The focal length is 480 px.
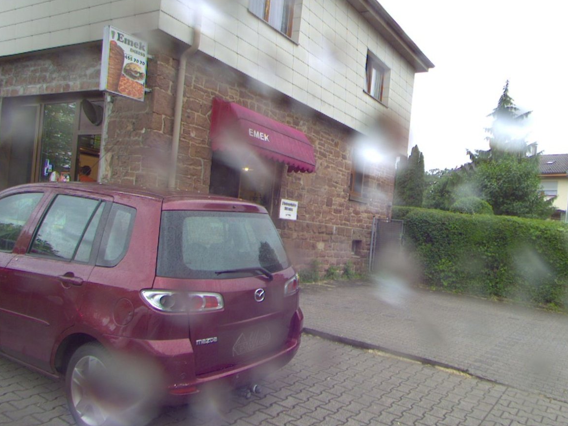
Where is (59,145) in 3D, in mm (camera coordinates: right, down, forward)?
(-4310, -1236, 10195)

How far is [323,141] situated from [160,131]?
4810 millimetres

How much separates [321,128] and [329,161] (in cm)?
87

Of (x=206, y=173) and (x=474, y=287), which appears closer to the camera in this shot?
(x=206, y=173)

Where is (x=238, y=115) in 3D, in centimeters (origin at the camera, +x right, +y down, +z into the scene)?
(-75, -158, 848)

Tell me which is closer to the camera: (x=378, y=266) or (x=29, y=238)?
(x=29, y=238)

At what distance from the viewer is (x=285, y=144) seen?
369 inches

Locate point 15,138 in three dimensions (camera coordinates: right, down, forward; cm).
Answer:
(-534, -141, 1066)

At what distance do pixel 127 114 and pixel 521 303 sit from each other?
9.44 metres

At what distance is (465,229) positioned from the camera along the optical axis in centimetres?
1219

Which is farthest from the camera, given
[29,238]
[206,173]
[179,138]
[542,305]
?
[542,305]

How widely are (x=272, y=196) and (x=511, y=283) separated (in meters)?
6.27

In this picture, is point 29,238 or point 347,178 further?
point 347,178

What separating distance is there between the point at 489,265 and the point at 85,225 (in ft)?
34.5

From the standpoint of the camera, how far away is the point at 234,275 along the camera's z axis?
320cm

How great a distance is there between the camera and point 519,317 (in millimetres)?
9073

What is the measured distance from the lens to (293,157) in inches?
373

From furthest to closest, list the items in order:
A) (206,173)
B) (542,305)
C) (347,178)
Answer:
1. (347,178)
2. (542,305)
3. (206,173)

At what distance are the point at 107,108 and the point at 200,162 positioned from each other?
167cm

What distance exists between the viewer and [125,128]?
8223 mm

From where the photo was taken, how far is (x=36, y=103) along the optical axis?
33.3 ft

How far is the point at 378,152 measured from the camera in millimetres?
14258

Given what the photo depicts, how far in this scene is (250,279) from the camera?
3.32 metres
